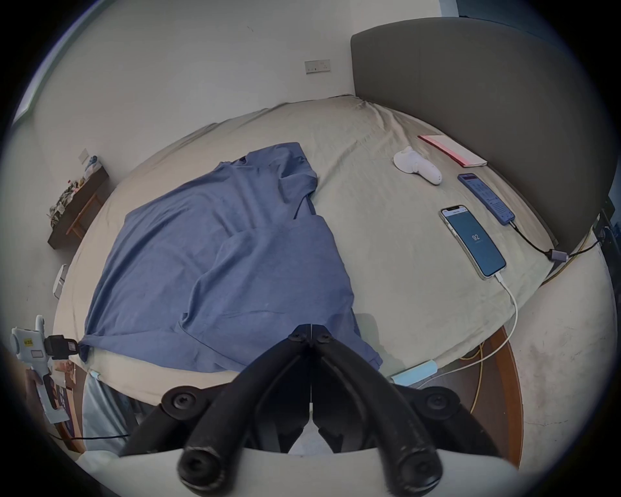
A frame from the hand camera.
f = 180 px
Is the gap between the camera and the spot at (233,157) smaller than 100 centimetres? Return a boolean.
True
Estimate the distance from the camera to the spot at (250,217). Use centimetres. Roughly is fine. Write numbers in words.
Thirty-two centimetres.
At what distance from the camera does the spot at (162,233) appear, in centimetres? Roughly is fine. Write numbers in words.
Thirty-five centimetres.
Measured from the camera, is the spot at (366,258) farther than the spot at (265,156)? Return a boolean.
False
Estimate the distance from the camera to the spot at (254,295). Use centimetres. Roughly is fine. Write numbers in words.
Twenty-two centimetres.
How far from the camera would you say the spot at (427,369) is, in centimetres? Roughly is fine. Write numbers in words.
Fourteen centimetres.
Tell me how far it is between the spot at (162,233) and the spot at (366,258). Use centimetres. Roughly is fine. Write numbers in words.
Forty-five centimetres.
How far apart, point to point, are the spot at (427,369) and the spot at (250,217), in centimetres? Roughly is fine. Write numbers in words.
Thirty-five centimetres.
